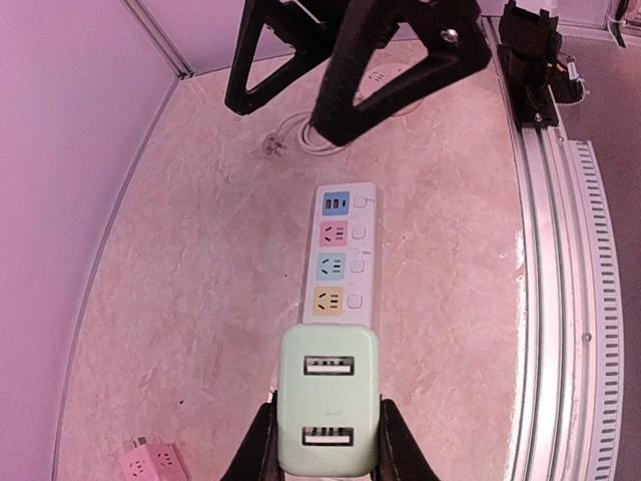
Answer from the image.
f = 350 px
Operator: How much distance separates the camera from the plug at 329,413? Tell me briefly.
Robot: Roughly 7.8 cm from the viewpoint.
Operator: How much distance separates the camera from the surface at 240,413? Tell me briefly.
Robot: Roughly 39.8 cm from the viewpoint.
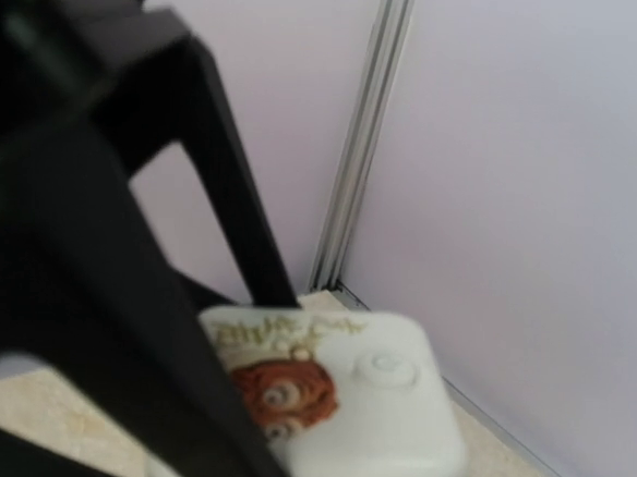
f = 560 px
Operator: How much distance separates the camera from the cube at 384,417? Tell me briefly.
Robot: Roughly 9.5 cm from the viewpoint.
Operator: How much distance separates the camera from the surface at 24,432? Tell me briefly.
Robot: Roughly 48.7 cm from the viewpoint.
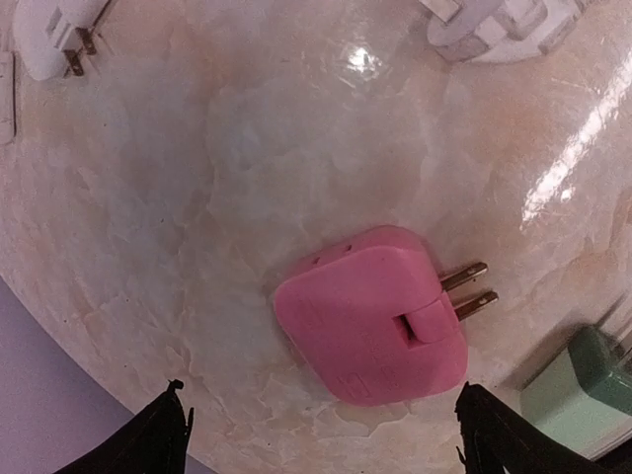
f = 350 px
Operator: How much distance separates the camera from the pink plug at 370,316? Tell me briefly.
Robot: Roughly 11.0 cm from the viewpoint.
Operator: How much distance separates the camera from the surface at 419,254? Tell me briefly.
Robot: Roughly 10.2 cm from the viewpoint.
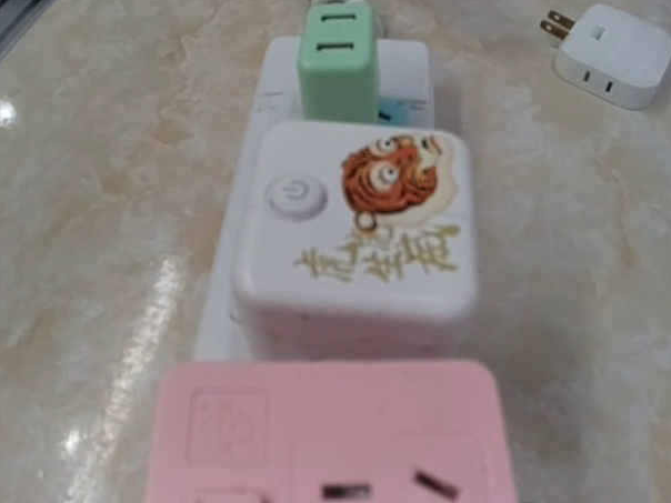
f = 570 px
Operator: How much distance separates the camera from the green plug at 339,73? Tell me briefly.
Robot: Roughly 18.5 cm from the viewpoint.
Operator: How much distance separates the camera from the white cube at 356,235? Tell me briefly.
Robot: Roughly 12.7 cm from the viewpoint.
